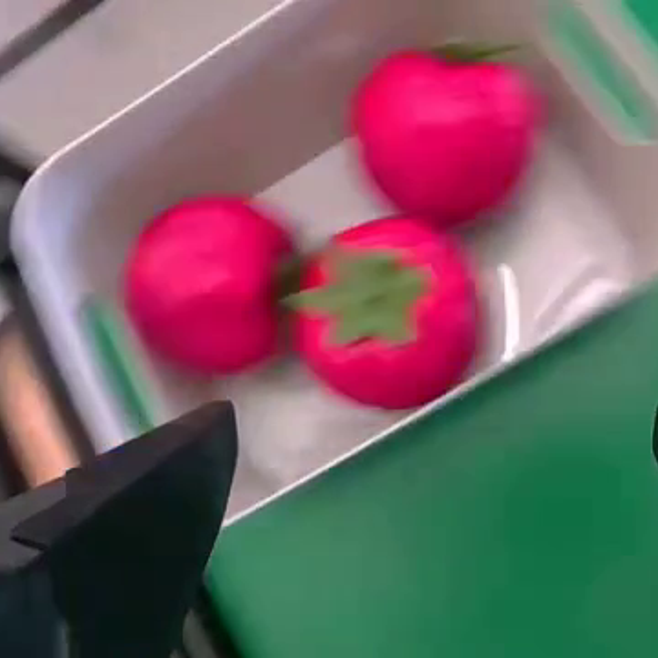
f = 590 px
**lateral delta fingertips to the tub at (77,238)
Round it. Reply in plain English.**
Looks like 12 centimetres left.

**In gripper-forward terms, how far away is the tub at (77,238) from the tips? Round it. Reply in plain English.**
Around 12 centimetres to go.

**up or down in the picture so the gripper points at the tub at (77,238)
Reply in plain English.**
Go up.

